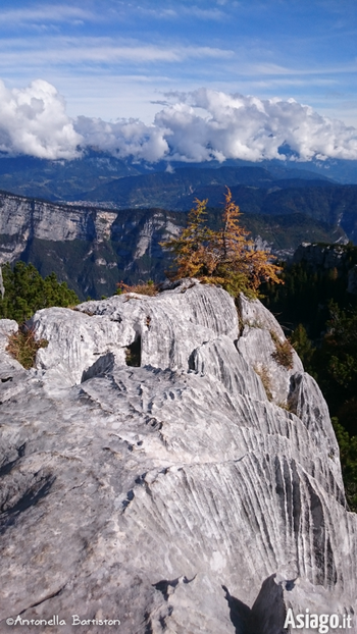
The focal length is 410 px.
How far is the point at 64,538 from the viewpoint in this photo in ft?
24.3

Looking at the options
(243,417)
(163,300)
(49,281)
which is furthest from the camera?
(49,281)

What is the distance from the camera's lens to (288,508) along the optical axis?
10.1m

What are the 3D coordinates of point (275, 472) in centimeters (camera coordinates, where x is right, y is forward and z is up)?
(240, 1023, -384)

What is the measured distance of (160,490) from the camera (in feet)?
27.7

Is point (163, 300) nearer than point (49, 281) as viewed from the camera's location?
Yes

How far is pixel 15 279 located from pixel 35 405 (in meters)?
31.6

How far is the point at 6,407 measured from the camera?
11.6 m

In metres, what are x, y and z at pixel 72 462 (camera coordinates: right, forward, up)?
(-2.32, 9.11, -3.19)

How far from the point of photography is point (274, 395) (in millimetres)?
19312

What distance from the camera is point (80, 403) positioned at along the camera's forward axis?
1155cm

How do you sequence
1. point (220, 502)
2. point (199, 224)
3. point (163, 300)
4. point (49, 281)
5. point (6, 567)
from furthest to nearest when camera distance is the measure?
point (49, 281) → point (199, 224) → point (163, 300) → point (220, 502) → point (6, 567)

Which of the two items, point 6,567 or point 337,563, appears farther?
point 337,563

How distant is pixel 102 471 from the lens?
29.0ft

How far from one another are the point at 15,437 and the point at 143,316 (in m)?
8.59

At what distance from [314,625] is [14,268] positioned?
137 ft

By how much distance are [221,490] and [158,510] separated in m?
1.74

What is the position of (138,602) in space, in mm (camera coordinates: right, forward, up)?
(-643, 6621, -4567)

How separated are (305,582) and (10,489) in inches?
245

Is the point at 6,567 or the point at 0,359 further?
the point at 0,359

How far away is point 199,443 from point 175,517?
250 centimetres

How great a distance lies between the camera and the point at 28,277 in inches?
1588

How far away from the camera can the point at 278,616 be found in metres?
7.13
